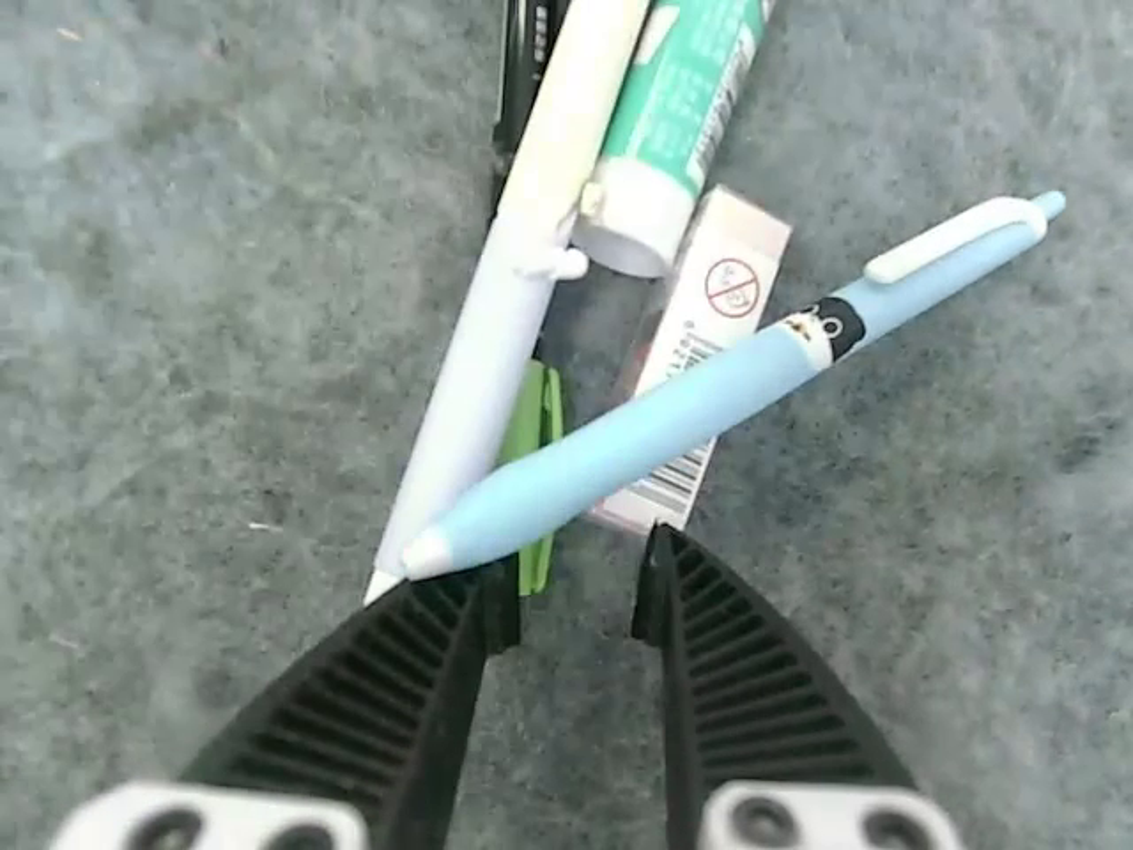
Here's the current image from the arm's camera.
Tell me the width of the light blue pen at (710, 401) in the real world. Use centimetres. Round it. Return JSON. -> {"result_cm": 1}
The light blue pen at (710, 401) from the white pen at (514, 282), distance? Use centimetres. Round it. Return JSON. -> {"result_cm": 3}
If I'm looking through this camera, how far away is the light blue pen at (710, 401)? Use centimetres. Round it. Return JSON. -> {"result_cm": 12}
